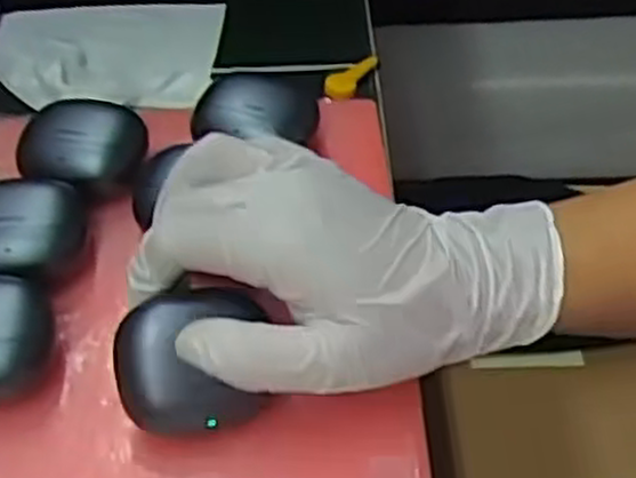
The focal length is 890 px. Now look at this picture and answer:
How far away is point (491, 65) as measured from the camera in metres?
1.030

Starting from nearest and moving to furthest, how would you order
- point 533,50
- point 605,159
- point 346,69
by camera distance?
point 346,69
point 533,50
point 605,159

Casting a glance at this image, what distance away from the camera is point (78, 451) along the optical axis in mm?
317

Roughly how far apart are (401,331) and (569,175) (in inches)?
36.60

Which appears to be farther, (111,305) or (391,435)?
(111,305)

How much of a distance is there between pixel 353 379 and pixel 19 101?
25.7 cm

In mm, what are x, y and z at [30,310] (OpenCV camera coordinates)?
(-109, 27, 332)

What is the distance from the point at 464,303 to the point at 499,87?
0.792 m

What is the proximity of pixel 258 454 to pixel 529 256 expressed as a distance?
0.121 meters

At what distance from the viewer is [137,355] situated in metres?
0.307

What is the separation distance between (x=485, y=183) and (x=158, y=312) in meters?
0.809

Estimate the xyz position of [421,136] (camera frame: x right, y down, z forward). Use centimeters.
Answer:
(13.0, -12.8, 111.5)

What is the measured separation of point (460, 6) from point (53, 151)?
659 millimetres

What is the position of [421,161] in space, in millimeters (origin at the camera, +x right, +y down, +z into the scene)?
(133, -99, 1143)

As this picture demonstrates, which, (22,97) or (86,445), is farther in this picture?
(22,97)

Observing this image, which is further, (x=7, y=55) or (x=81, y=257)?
(x=7, y=55)

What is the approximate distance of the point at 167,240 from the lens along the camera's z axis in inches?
11.95

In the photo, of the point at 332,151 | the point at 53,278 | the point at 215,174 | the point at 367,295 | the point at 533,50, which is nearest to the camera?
the point at 367,295

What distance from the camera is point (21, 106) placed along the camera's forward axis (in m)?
0.450

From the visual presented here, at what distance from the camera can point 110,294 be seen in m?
0.361

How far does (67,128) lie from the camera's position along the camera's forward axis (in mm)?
385

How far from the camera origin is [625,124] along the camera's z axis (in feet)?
3.622

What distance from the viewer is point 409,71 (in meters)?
1.028
